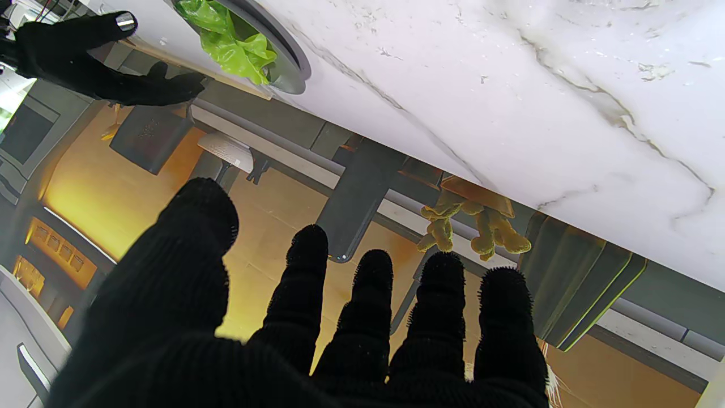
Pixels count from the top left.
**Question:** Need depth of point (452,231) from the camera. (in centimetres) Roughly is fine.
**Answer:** 48 cm

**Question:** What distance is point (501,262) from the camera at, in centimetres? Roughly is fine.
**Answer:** 45 cm

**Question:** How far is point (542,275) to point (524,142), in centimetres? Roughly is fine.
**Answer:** 23 cm

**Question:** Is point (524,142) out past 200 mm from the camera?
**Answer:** yes

